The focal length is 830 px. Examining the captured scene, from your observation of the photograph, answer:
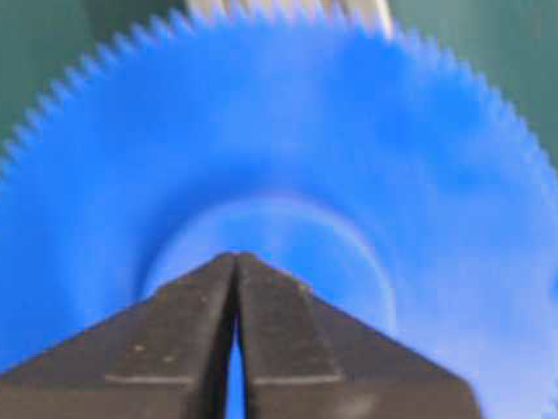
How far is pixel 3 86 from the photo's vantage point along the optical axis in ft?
1.027

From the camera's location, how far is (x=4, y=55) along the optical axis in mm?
312

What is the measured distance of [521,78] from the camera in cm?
28.1

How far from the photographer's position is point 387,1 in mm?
285

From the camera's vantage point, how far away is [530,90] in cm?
28.1

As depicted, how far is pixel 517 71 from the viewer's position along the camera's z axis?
0.281m
